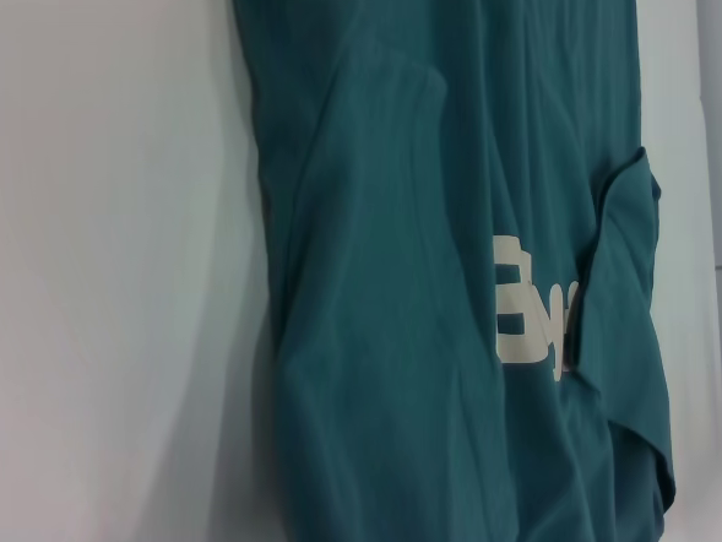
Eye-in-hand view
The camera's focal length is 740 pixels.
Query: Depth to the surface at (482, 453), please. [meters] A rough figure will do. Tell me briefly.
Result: The surface at (482, 453) is at a depth of 0.27 meters.
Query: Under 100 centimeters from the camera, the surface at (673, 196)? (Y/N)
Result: Y
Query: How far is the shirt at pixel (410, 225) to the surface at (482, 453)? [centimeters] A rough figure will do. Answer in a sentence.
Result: Between the shirt at pixel (410, 225) and the surface at (482, 453), the distance is 9 centimeters.
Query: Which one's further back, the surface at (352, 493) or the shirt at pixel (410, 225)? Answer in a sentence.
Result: Measured from the camera, the farther of the surface at (352, 493) and the shirt at pixel (410, 225) is the shirt at pixel (410, 225).
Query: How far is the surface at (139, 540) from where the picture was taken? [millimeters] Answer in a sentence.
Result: The surface at (139, 540) appears at a camera distance of 156 millimeters.
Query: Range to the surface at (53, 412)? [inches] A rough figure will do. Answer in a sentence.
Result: The surface at (53, 412) appears at a camera distance of 6 inches.
